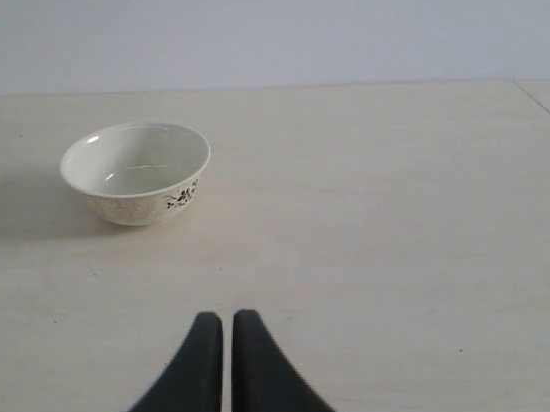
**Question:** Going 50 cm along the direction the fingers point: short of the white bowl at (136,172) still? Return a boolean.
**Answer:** false

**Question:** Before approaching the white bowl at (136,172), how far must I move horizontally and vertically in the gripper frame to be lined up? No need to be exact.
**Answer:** Move 8 cm left and 5 cm down.

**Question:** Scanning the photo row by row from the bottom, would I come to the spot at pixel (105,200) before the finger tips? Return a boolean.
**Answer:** False.

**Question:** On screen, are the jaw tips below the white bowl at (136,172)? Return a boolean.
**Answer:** True.

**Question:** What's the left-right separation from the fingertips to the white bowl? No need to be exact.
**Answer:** Estimate: 8 cm left.

